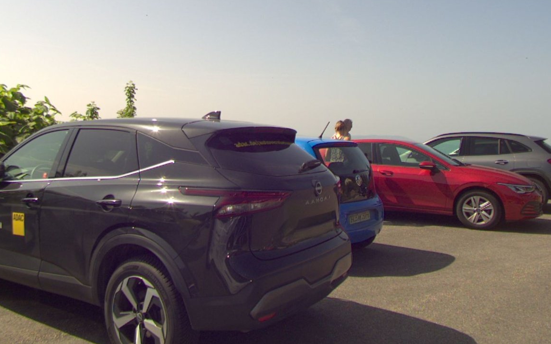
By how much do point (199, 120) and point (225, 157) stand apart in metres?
0.51

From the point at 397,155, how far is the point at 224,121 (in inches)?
294

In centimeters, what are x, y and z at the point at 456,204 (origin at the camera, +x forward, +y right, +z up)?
(838, 290, -48)

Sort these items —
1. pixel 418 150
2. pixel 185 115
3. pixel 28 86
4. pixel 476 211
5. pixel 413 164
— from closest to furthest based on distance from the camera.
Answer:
pixel 185 115 < pixel 28 86 < pixel 476 211 < pixel 418 150 < pixel 413 164

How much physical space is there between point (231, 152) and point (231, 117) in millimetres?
767

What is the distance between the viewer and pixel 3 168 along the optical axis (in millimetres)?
3809

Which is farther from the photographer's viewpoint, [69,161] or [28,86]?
[28,86]

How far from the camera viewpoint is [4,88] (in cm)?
738

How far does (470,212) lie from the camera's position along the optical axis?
27.2 feet

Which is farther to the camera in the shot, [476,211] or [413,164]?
[413,164]

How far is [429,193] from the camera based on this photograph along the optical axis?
28.0 feet

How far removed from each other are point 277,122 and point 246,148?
626mm

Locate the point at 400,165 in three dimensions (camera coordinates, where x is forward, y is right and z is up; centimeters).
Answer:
(879, 215, 13)

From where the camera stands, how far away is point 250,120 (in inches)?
142

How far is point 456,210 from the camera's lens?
8.38 metres

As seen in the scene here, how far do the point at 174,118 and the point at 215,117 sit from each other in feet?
1.31

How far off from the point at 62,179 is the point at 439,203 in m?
6.62

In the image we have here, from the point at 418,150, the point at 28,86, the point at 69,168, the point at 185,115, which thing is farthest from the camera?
the point at 418,150

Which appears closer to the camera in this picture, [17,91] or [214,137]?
[214,137]

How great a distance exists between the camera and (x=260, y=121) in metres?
3.41

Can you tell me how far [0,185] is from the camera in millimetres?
3908

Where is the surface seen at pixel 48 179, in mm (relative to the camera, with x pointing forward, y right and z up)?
(3562, -1796, -62)

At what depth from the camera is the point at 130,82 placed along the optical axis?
14.1m
